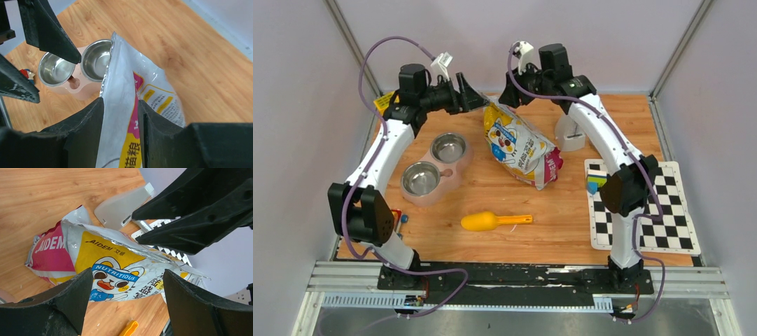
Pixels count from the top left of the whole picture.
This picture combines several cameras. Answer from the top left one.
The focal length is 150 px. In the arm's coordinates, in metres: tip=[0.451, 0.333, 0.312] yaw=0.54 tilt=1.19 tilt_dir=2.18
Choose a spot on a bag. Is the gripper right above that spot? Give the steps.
Bag: at (119, 87)
Where the gripper would land: (123, 104)
Gap right in the image ~ -0.004 m
Gap up in the image ~ 0.018 m
Image right, in the arm's axes = (cos(yaw), sin(yaw)) = (cos(0.54), sin(0.54)) = (0.858, 0.514)
Image up, in the arm's axes = (-sin(yaw), cos(yaw)) = (-0.514, 0.858)
Move = gap right * image right + gap up * image up = -0.004 * (0.858, 0.514) + 0.018 * (-0.514, 0.858) = (-0.013, 0.013) m
Target = tip + move = (0.451, 0.333) + (-0.013, 0.013) = (0.438, 0.346) m
Distance to move = sqrt((-0.013)**2 + 0.013**2) = 0.018 m
Lined up (within 0.02 m)? 0.018 < 0.02, so yes
